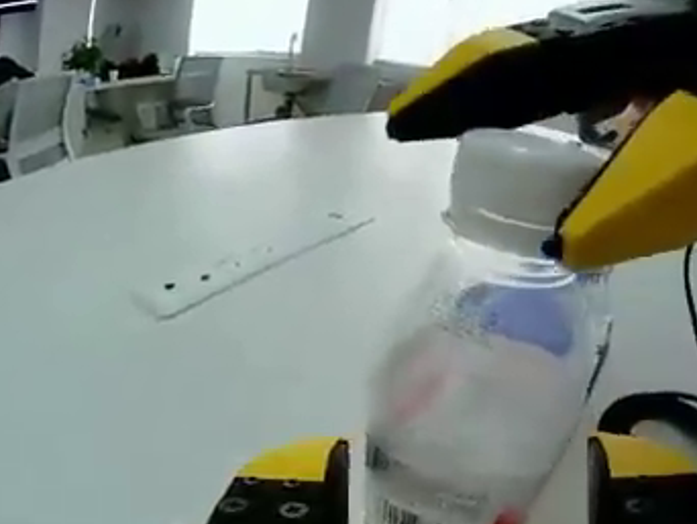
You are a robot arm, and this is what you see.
State how much farther from the camera the spot at pixel (x=329, y=7) is than the spot at pixel (x=484, y=522).
266.2 cm
The spot at pixel (x=426, y=221) and the spot at pixel (x=677, y=227): which of them is farther from the lens?
the spot at pixel (x=426, y=221)
Could you check which is nearer to the camera, the spot at pixel (x=320, y=416) or the spot at pixel (x=204, y=21)?
the spot at pixel (x=320, y=416)
